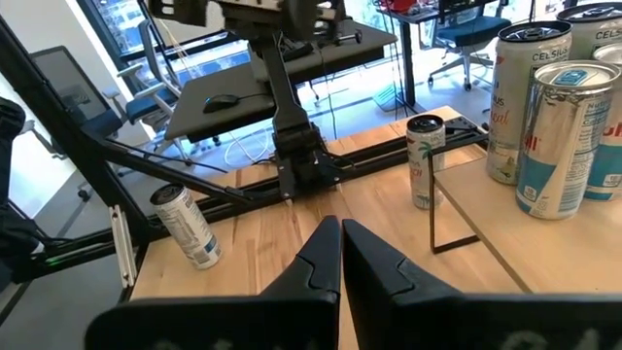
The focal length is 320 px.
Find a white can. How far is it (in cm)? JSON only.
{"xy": [178, 212], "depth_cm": 48.2}
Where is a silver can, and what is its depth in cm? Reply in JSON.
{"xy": [573, 87], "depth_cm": 23.0}
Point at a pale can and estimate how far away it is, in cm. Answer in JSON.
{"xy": [605, 175], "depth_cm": 28.3}
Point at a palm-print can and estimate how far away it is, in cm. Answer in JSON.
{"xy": [426, 125], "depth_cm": 47.7}
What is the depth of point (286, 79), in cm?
60.9
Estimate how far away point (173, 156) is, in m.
2.914
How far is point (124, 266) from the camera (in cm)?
57.5
